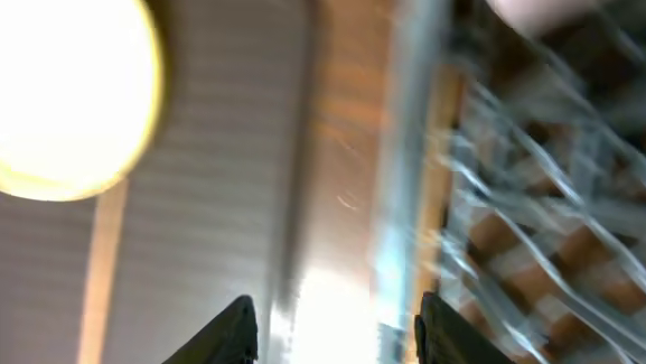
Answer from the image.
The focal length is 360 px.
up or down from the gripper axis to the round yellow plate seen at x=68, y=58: Up
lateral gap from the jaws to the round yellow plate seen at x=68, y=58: Left 19.9 centimetres
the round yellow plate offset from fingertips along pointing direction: 21.6 centimetres
